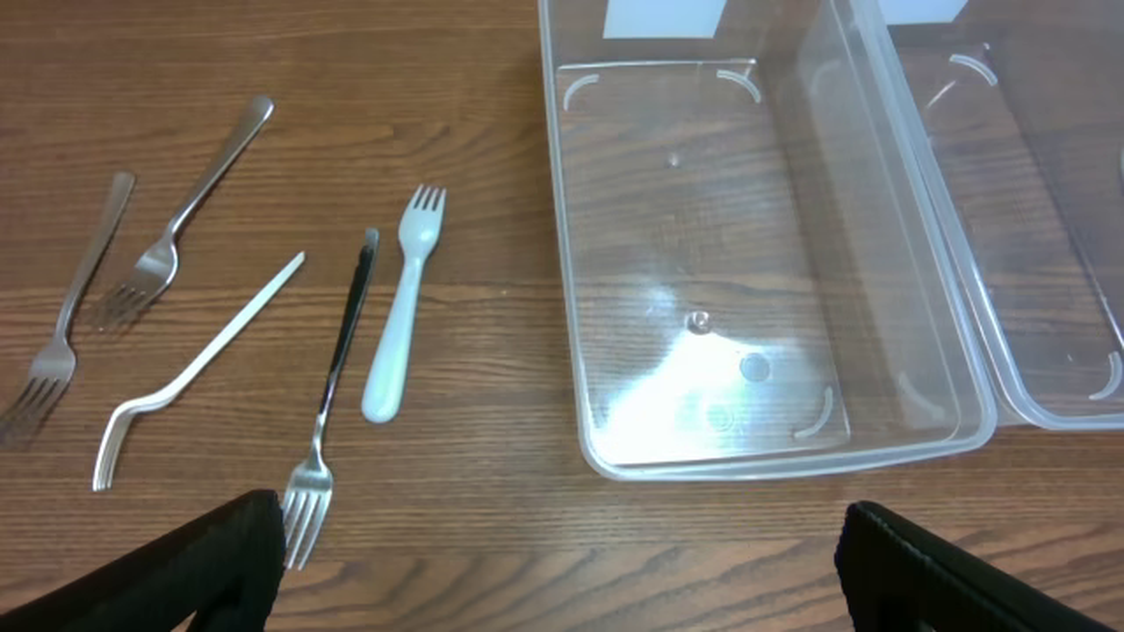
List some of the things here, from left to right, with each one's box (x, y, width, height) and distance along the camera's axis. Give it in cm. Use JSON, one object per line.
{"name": "silver metal fork", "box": [0, 172, 135, 276], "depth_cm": 32.9}
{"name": "silver metal fork", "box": [91, 97, 183, 233], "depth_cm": 35.2}
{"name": "silver metal fork", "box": [91, 253, 215, 239], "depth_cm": 32.1}
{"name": "silver metal fork", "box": [283, 228, 96, 341], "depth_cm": 31.3}
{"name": "clear plastic bin", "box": [541, 0, 455, 479], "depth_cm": 37.2}
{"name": "clear plastic bin", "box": [892, 0, 232, 430], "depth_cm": 43.1}

